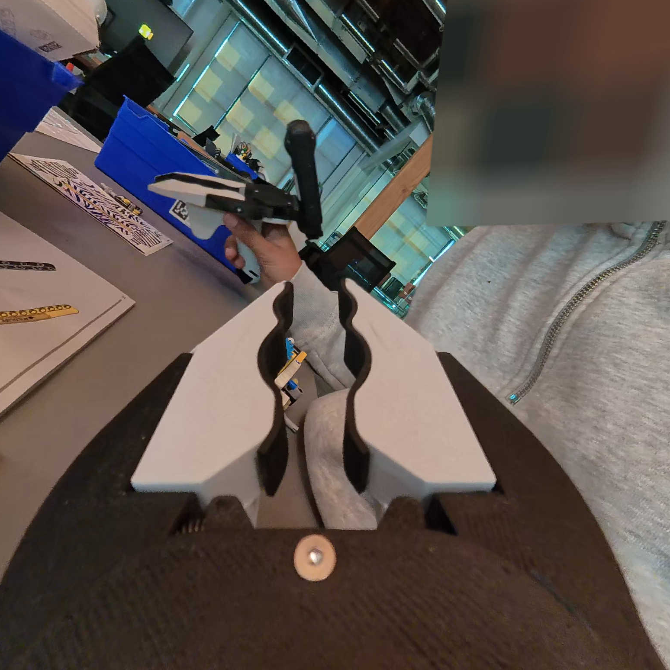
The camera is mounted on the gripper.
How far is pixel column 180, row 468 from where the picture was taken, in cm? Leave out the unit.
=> 6.6
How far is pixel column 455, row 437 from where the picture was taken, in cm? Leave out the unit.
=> 7.5
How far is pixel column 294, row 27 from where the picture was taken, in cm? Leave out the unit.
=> 445.6
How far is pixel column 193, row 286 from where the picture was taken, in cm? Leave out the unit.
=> 38.2
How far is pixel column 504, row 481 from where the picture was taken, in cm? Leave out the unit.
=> 6.7
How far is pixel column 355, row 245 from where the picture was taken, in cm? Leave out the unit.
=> 263.8
